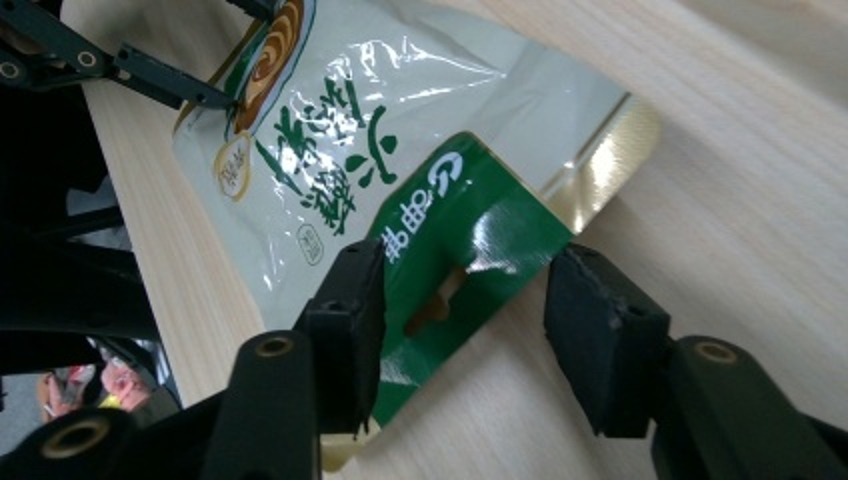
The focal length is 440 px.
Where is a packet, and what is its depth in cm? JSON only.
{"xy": [423, 135], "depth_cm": 13.4}
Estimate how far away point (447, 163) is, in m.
0.119
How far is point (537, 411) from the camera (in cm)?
11.5
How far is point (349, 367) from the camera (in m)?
0.072
